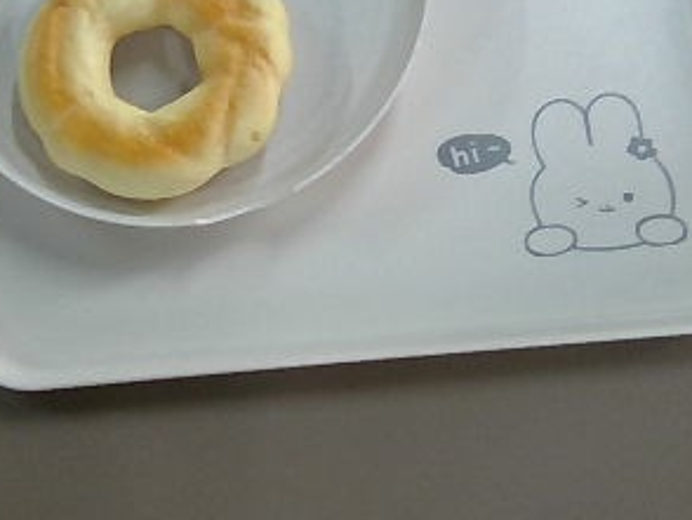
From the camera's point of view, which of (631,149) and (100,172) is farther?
(631,149)

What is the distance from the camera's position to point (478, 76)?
1.421ft

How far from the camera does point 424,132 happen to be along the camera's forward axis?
427mm

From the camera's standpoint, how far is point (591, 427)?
1.304 ft

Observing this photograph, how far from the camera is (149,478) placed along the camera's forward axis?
39.1 centimetres

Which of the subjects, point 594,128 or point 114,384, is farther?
point 594,128

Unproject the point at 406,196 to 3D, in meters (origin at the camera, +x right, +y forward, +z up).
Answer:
(0.023, 0.419, 0.024)

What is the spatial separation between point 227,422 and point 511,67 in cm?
17.8

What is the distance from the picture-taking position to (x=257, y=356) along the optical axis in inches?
15.78

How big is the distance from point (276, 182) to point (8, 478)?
5.81 inches

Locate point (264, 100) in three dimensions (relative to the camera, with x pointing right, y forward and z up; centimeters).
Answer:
(-3.0, 39.9, 5.9)

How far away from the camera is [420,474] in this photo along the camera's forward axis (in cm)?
39.2

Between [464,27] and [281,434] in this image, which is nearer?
[281,434]

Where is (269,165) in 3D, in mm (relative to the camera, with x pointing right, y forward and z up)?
(-30, 417, 36)

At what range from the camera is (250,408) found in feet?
1.306

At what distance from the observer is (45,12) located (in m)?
0.404

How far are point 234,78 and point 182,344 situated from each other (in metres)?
0.101

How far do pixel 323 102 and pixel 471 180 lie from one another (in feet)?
0.212

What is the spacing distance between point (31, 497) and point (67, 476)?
0.048 feet

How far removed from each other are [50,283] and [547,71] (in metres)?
0.210

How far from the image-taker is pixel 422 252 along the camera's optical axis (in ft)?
1.357
